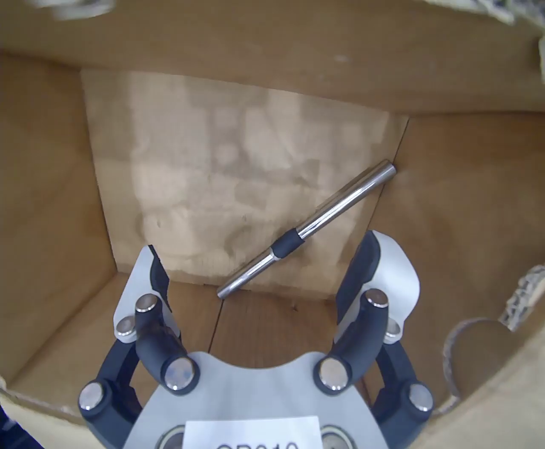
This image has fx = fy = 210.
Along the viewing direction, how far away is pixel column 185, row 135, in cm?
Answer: 19
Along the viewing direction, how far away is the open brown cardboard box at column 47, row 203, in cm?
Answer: 17
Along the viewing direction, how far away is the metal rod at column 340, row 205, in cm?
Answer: 20
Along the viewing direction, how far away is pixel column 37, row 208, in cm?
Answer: 16
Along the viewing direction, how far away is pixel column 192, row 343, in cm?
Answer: 19
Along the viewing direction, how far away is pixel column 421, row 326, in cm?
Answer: 13
